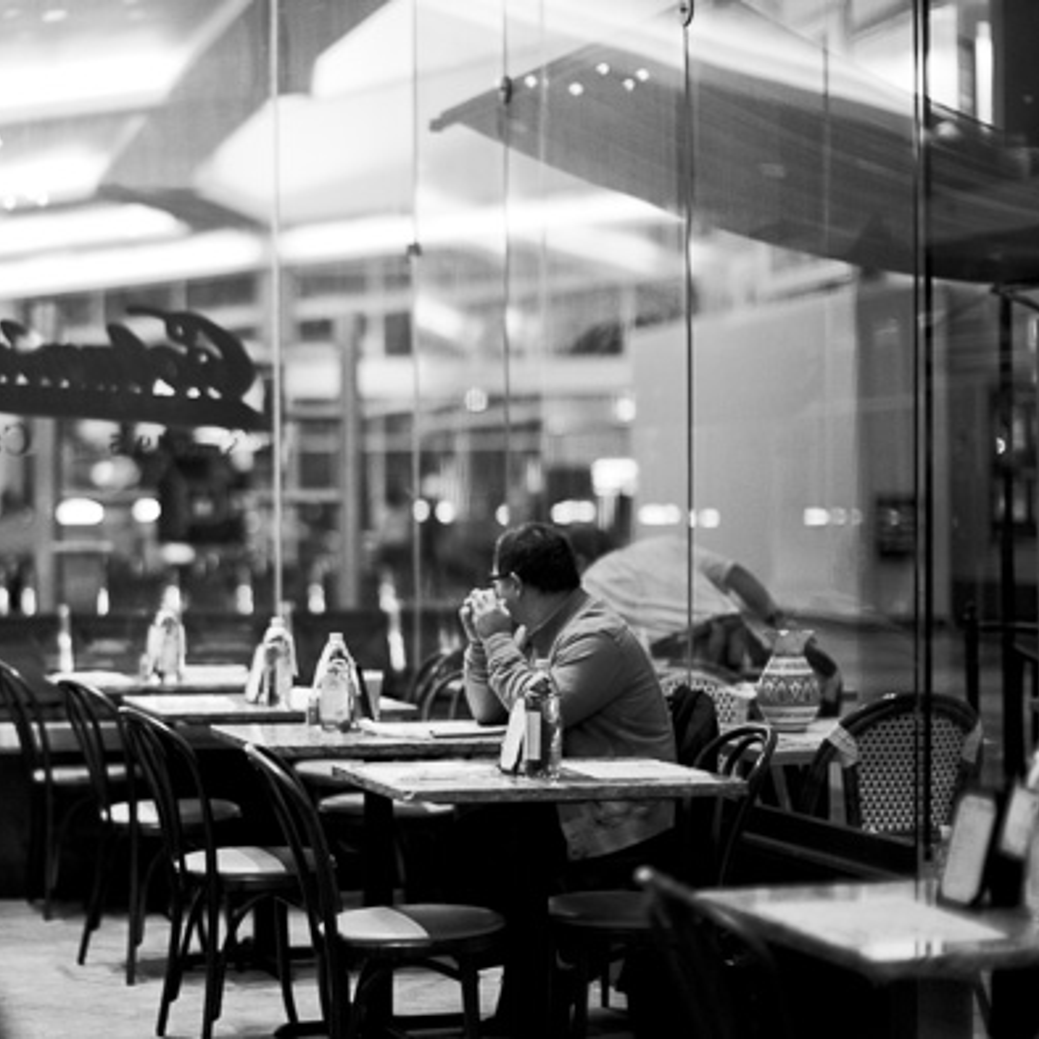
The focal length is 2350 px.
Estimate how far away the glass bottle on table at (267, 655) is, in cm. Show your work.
Endpoints: (282, 617), (265, 705)
Actual size ≈ 32.2 cm
Size in the image = √((282 − 265)² + (705 − 617)²) = 90 px
Distance from the camera = focal length × actual size / size in the image = 2350 × 32.2 / 90 = 840.8 cm
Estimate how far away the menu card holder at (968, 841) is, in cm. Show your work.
Endpoints: (981, 789), (955, 906)
Actual size ≈ 19.1 cm
Size in the image = √((981 − 955)² + (906 − 789)²) = 120 px
Distance from the camera = focal length × actual size / size in the image = 2350 × 19.1 / 120 = 374.0 cm
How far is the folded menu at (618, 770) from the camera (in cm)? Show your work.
Endpoints: (559, 768), (694, 770)
Actual size ≈ 33.2 cm
Size in the image = √((694 − 559)² + (770 − 768)²) = 135 px
Distance from the camera = focal length × actual size / size in the image = 2350 × 33.2 / 135 = 577.9 cm
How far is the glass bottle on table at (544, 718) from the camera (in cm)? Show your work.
Endpoints: (541, 671), (541, 776)
Actual size ≈ 25.2 cm
Size in the image = 776 − 671 = 105 px
Distance from the camera = focal length × actual size / size in the image = 2350 × 25.2 / 105 = 564.0 cm
